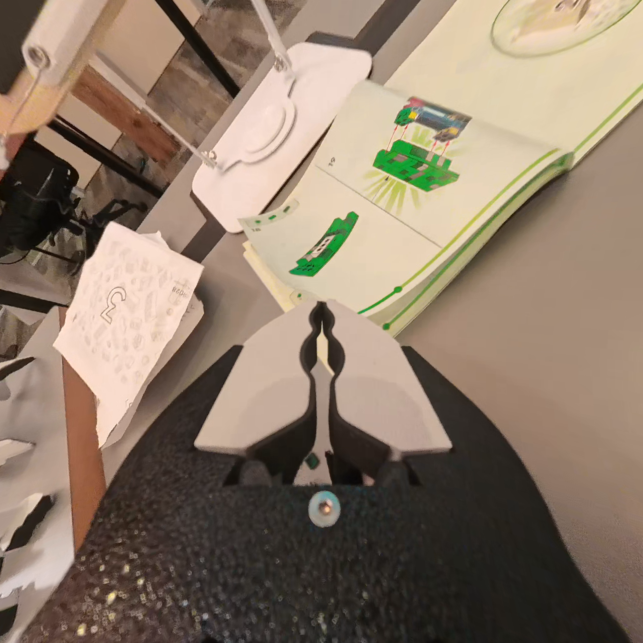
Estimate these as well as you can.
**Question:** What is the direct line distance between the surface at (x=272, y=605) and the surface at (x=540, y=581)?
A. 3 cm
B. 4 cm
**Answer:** B

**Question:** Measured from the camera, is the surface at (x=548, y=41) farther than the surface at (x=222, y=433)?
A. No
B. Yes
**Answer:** B

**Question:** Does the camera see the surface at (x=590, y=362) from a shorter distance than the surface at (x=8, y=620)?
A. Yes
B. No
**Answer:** A

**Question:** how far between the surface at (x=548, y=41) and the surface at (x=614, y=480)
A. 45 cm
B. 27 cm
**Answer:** B

